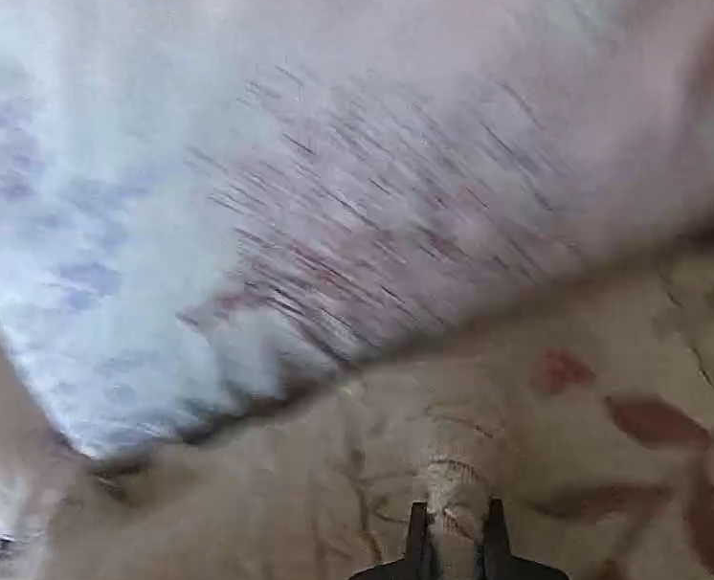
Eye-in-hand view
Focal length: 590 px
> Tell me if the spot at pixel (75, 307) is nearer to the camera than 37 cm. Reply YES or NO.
YES
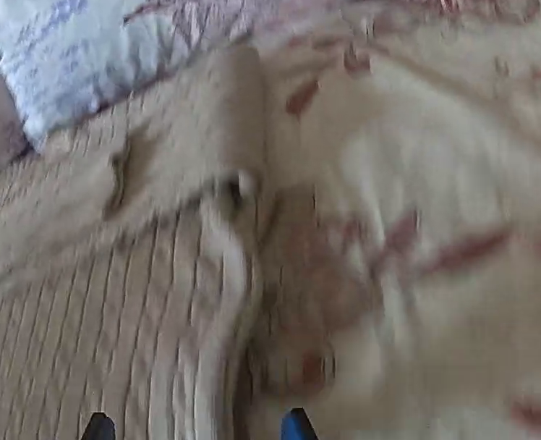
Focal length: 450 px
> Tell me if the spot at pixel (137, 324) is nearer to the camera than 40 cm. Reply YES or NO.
YES
